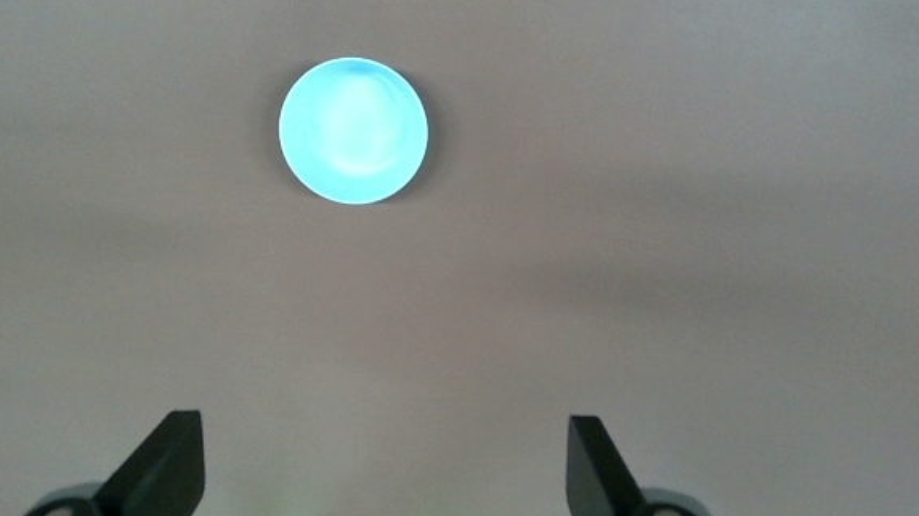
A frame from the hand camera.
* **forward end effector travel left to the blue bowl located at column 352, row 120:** 38.7 centimeters
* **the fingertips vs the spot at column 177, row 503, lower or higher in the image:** Higher
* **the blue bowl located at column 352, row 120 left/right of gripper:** Left
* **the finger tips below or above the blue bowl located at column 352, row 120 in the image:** Below
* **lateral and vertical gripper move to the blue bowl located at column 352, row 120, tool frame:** Left 5.5 centimeters and up 8.6 centimeters
